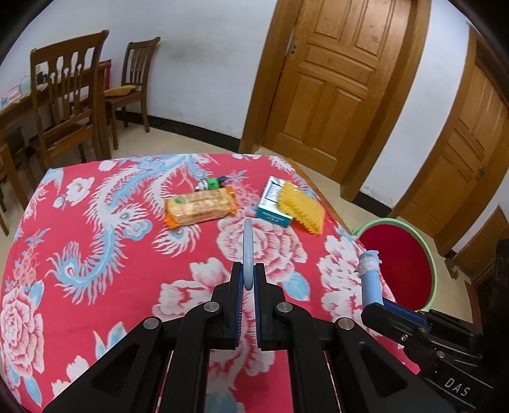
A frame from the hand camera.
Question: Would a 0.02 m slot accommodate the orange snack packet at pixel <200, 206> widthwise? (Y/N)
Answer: N.

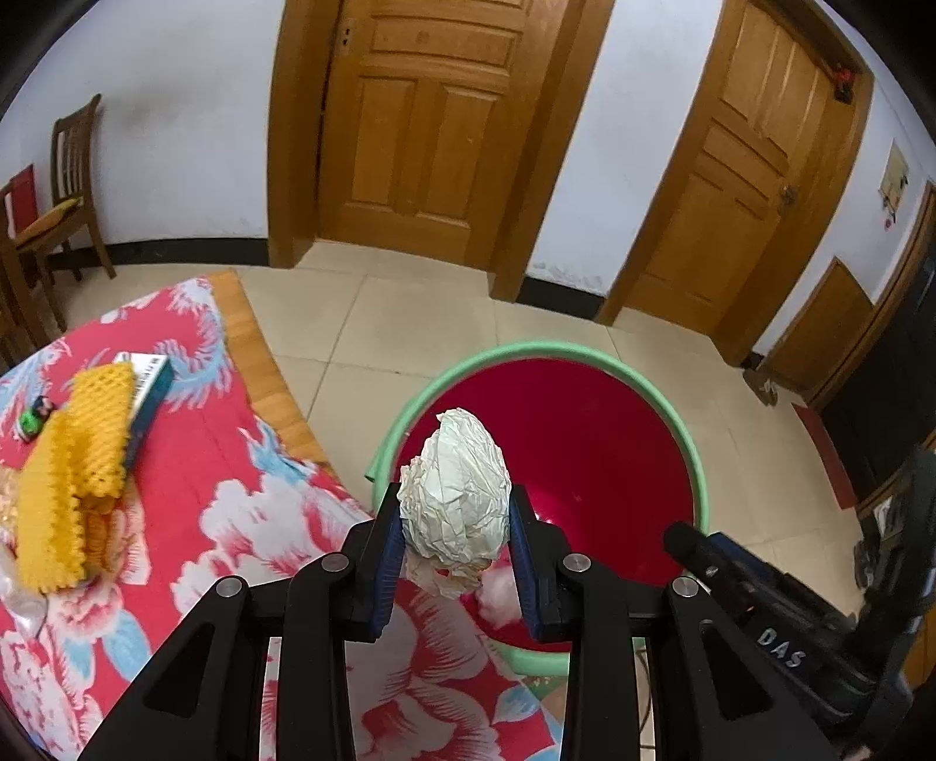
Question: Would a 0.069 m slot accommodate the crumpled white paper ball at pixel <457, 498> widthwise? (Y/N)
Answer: Y.

